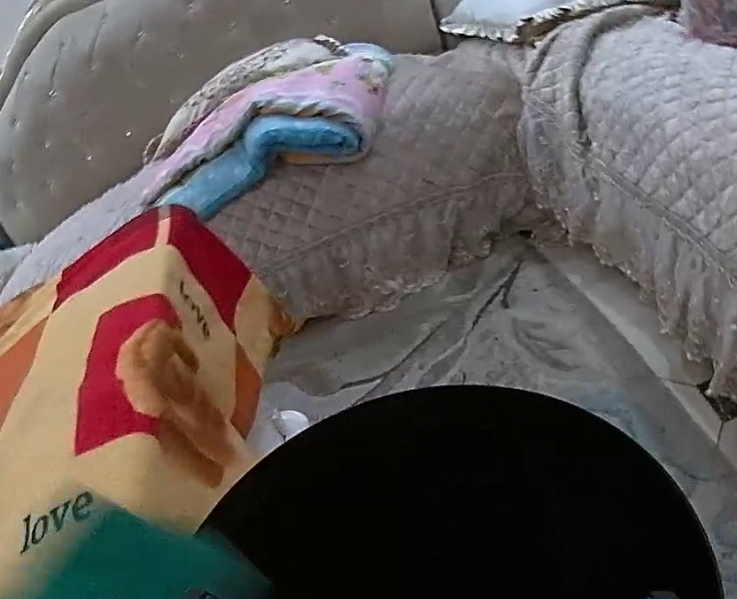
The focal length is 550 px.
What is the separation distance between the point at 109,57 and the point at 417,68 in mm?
878

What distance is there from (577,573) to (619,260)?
31.10 inches

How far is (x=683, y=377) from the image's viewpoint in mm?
726

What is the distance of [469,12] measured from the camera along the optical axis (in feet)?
4.351

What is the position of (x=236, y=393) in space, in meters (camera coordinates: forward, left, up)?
(0.470, 0.118, -0.079)

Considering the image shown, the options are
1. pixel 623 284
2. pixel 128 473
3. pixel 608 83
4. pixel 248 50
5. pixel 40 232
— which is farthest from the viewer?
pixel 40 232

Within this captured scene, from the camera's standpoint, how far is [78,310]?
17.00 inches

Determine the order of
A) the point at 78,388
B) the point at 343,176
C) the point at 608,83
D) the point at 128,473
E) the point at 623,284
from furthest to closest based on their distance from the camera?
the point at 343,176 > the point at 623,284 > the point at 608,83 > the point at 78,388 > the point at 128,473

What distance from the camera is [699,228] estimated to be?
57.6cm

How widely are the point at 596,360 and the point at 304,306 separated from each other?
580mm

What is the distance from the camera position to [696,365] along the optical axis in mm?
717

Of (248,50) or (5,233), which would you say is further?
(5,233)

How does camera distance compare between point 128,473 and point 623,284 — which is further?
point 623,284

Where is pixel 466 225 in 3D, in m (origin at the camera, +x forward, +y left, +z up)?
(1.109, -0.195, 0.156)

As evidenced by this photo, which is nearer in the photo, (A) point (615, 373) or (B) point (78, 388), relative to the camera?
(B) point (78, 388)

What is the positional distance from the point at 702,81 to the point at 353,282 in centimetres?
74.9

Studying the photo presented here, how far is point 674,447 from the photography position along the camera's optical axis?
2.117ft

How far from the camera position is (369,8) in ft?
4.672

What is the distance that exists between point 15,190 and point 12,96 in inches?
12.32

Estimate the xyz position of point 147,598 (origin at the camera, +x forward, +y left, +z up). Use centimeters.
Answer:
(17.7, 9.0, -10.9)

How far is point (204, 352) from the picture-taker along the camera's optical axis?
42.7 centimetres

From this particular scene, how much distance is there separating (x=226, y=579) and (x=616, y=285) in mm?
898

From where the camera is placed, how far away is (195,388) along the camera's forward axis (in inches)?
13.33
